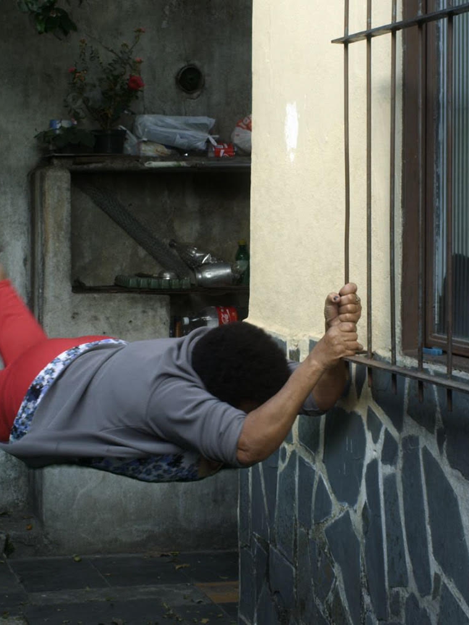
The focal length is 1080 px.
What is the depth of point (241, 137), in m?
7.36
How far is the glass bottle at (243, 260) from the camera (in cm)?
752.7
